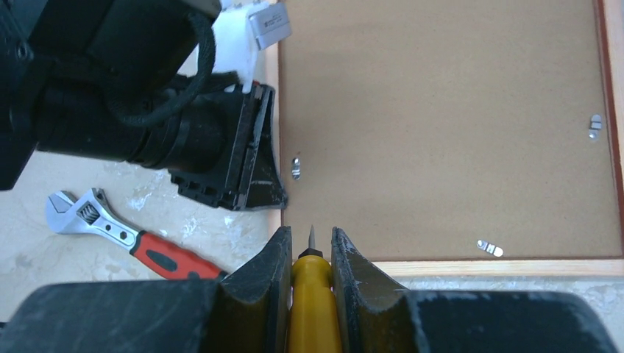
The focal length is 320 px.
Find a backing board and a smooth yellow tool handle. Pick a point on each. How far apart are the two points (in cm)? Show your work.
Backing board: at (441, 92), depth ≈ 31.4 cm
Smooth yellow tool handle: at (313, 332), depth ≈ 8.8 cm
Offset in the image plane ≈ 17.8 cm
Depth offset = 31.4 − 8.8 = 22.6 cm
Straight-line distance = √(offset in the image plane² + depth offset²) = √(17.8² + 22.6²) = 28.8 cm
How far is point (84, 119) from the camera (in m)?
0.156
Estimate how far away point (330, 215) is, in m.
0.323
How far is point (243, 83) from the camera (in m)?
0.230
